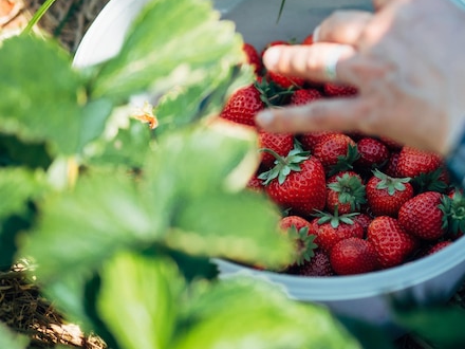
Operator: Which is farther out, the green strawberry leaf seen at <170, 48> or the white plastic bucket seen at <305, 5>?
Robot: white plastic bucket
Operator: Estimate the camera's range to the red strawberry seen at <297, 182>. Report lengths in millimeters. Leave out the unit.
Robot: 651
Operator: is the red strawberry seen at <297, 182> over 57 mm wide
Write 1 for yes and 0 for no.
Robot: 0
